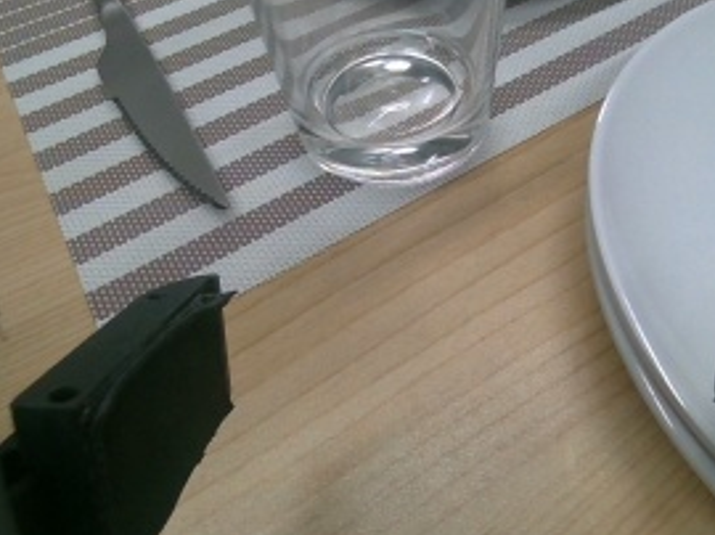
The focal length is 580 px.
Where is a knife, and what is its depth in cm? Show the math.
Position in the image: (136, 86)
Edges: (110, 97), (159, 71)
Apparent size = sqrt((159 - 110)^2 + (97 - 71)^2) = 55 px
Physical size ≈ 1.9 cm
Depth = focal length * physical size / apparent size = 580 * 1.9 / 55 = 20.0 cm
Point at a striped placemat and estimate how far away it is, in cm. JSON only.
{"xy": [146, 237], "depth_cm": 17.2}
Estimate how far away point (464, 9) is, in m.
0.134
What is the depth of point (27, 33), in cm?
23.4
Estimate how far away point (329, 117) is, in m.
0.158
